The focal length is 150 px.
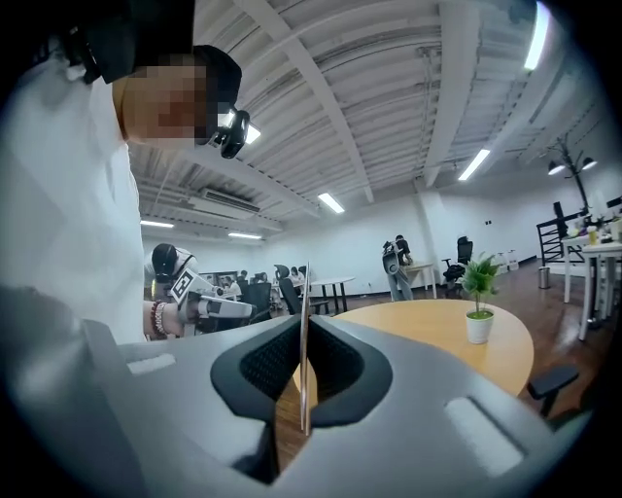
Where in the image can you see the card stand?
(303, 322)

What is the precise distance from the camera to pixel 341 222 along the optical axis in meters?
4.623

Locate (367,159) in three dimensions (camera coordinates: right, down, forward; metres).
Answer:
(1.172, -1.775, 2.616)

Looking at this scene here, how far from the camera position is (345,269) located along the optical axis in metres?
4.469

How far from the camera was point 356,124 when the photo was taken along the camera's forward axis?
175.7cm

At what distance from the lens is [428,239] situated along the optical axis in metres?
3.330

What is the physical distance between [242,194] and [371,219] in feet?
11.881

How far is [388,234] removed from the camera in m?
3.886

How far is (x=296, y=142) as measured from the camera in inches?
80.40

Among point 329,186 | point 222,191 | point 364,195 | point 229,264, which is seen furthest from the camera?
point 229,264

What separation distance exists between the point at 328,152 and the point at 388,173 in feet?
5.997

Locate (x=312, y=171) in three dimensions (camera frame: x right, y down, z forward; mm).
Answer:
(45, -1567, 2886)

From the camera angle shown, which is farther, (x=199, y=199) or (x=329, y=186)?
(x=329, y=186)

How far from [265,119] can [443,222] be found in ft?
14.480

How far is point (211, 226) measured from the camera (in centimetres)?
458.3

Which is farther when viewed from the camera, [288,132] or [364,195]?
[364,195]

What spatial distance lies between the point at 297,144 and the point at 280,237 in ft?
13.369

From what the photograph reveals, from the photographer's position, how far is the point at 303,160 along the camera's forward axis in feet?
8.273
